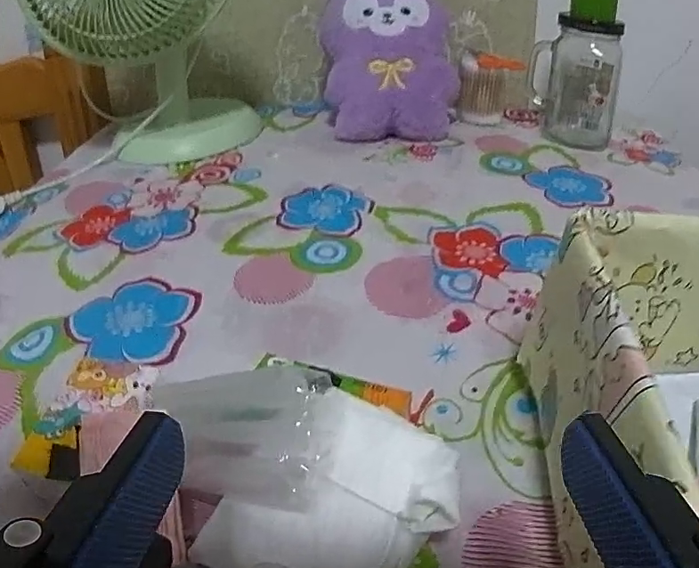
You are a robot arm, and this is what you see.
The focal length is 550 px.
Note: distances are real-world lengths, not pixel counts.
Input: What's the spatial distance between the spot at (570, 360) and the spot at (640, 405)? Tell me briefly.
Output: approx 0.062m
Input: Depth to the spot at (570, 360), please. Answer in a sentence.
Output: That's 0.189m.
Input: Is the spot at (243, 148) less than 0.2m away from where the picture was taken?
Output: no
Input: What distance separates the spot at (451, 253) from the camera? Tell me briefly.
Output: Close to 0.370m.
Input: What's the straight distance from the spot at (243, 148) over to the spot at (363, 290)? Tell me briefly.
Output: Around 0.282m, point to point.
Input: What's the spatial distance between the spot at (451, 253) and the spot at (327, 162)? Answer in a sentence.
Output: I get 0.187m.
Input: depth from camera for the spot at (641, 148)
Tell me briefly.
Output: Around 0.547m.
